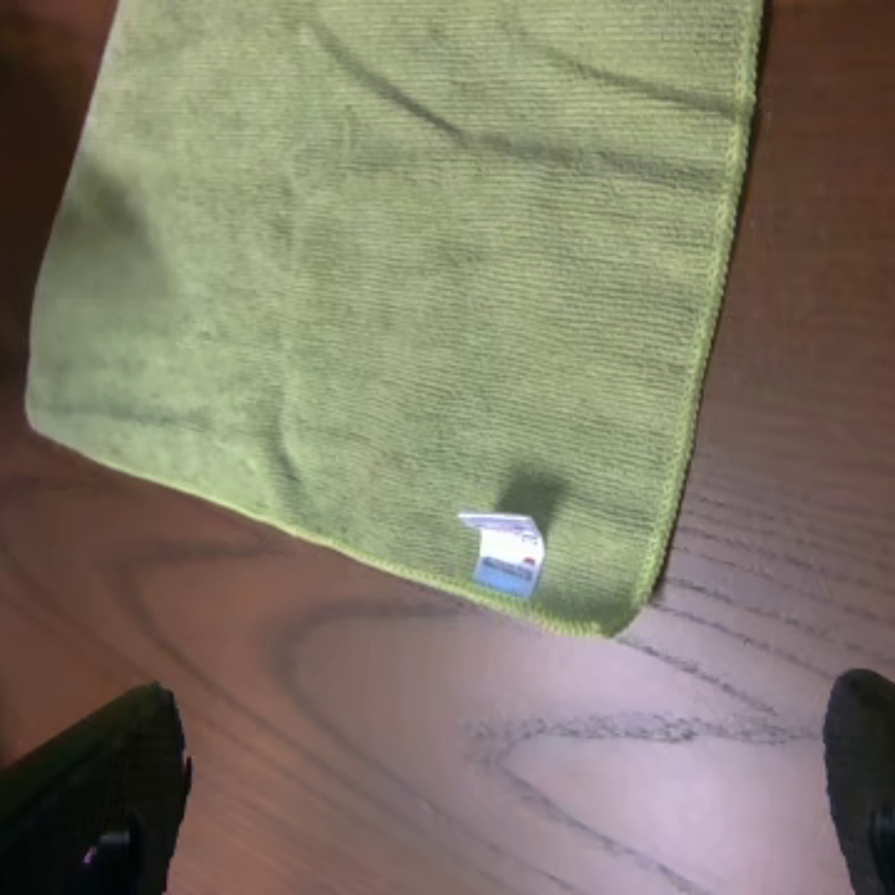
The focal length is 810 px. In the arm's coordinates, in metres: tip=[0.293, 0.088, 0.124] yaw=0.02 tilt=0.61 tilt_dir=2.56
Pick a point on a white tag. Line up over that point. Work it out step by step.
White tag: at (508, 568)
Where the gripper would land: (748, 537)
Error right in the image ~ -0.072 m
Error up in the image ~ -0.018 m
Image right, in the arm's axes = (cos(yaw), sin(yaw)) = (cos(0.02), sin(0.02)) = (1.000, 0.020)
Image up, in the arm's axes = (-sin(yaw), cos(yaw)) = (-0.020, 1.000)
Move = error right * image right + error up * image up = -0.072 * (1.000, 0.020) + (-0.018) * (-0.020, 1.000) = (-0.072, -0.019) m
New position = tip + move = (0.293, 0.088) + (-0.072, -0.019) = (0.221, 0.069) m
Length of the move = sqrt((-0.072)**2 + (-0.019)**2) = 0.074 m
Lined up already (within 0.02 m)? 0.074 >= 0.02, so no
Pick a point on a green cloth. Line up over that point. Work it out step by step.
Green cloth: at (386, 262)
Where the gripper would land: (748, 537)
Error right in the image ~ -0.116 m
Error up in the image ~ 0.077 m
Image right, in the arm's axes = (cos(yaw), sin(yaw)) = (cos(0.02), sin(0.02)) = (1.000, 0.020)
Image up, in the arm's axes = (-sin(yaw), cos(yaw)) = (-0.020, 1.000)
Move = error right * image right + error up * image up = -0.116 * (1.000, 0.020) + 0.077 * (-0.020, 1.000) = (-0.118, 0.075) m
New position = tip + move = (0.293, 0.088) + (-0.118, 0.075) = (0.175, 0.163) m
Length of the move = sqrt((-0.118)**2 + 0.075**2) = 0.140 m
Lined up already (within 0.02 m)? 0.140 >= 0.02, so no
